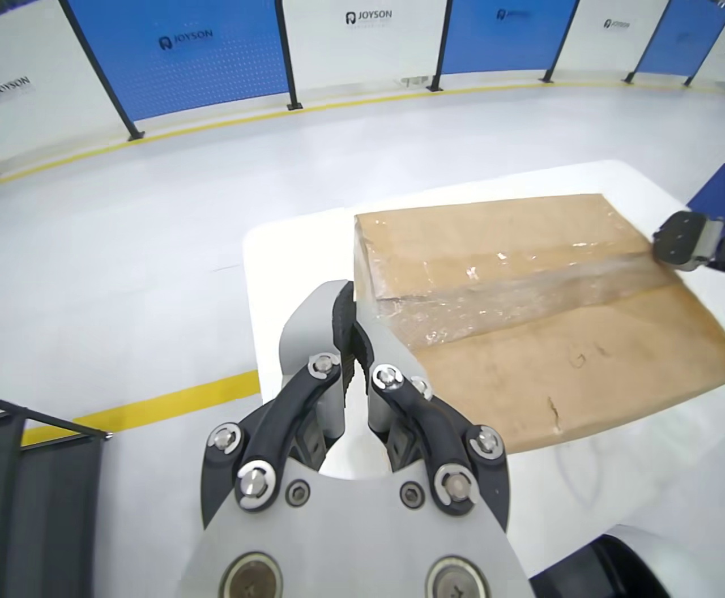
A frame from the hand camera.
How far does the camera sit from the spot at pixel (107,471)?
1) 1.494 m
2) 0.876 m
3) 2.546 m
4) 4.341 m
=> 2) 0.876 m
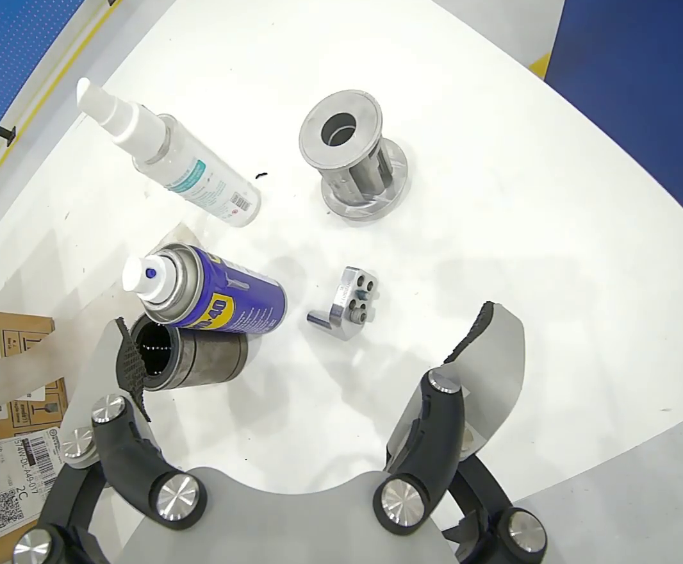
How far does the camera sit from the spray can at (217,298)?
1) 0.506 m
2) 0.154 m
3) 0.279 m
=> 2) 0.154 m
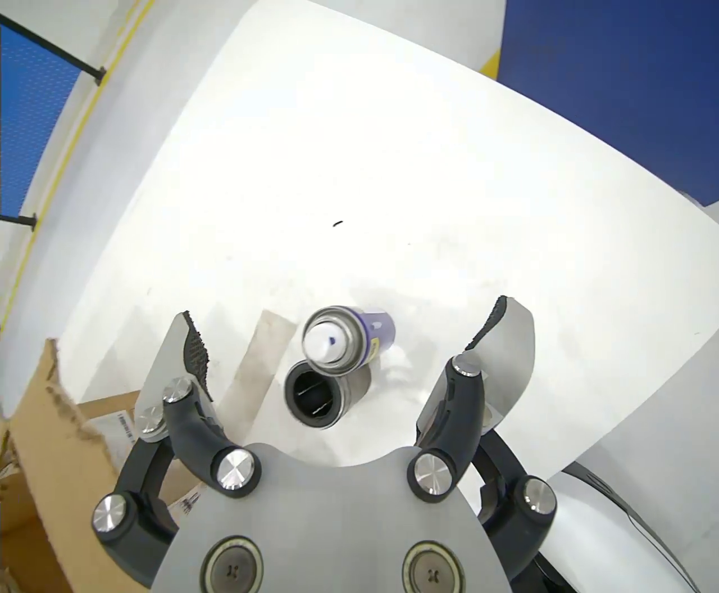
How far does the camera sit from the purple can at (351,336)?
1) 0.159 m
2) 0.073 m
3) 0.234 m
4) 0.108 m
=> 1) 0.159 m
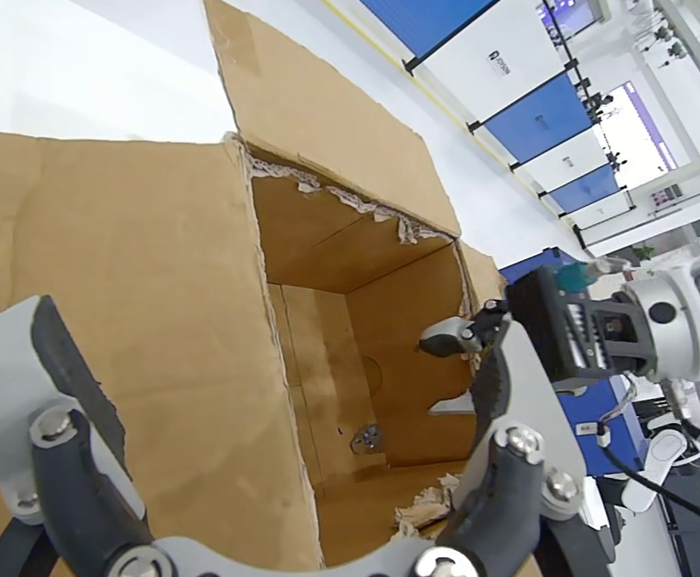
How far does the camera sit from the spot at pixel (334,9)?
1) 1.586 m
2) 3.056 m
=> 2) 3.056 m
